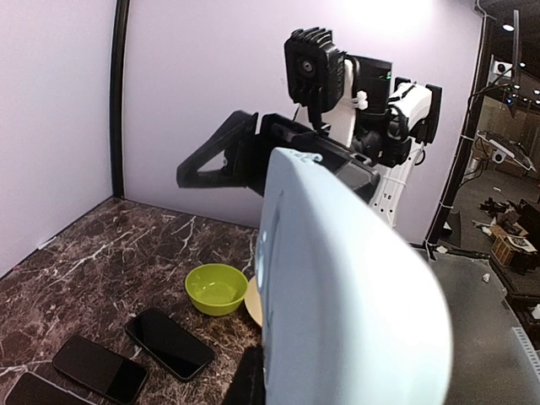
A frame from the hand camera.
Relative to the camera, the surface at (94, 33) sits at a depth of 23.8 in.
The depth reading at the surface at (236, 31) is 25.9 in.
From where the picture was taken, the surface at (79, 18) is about 20.9 in away.
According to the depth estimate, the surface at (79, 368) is 12.6 in from the camera.
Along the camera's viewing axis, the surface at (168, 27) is 26.7 in out.
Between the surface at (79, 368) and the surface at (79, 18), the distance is 30.4 in.
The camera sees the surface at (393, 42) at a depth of 23.4 in.
